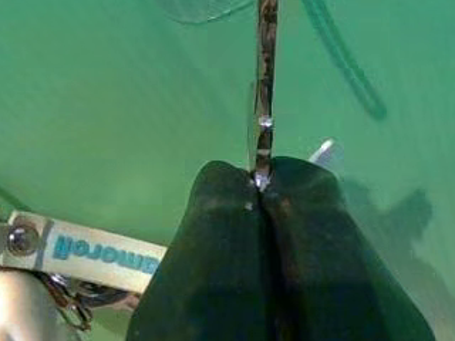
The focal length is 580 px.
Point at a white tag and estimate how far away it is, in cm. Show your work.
Position in the image: (76, 250)
Edge pixels: (77, 278), (87, 228)
Size in pixels = √((87 - 77)² + (278 - 228)²) = 51 px
Actual size ≈ 1.4 cm
Depth = focal length · actual size / size in pixels = 580 · 1.4 / 51 = 15.9 cm
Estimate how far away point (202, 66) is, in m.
0.121
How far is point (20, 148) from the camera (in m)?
0.135
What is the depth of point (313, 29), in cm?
11.6
